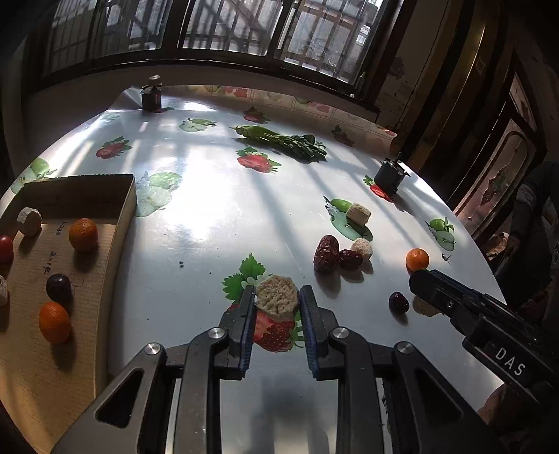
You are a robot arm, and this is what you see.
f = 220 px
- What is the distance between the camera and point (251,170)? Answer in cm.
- Point (251,170) sits about 31.5 centimetres away.
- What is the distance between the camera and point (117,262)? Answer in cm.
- Point (117,262) sits about 14.7 centimetres away.
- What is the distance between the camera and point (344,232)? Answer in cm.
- Point (344,232) sits about 27.5 centimetres away.
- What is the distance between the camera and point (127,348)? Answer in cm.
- Point (127,348) sits about 11.3 centimetres away.
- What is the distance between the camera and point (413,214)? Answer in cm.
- Point (413,214) sits about 39.4 centimetres away.
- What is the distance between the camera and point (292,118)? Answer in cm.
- Point (292,118) sits about 55.4 centimetres away.
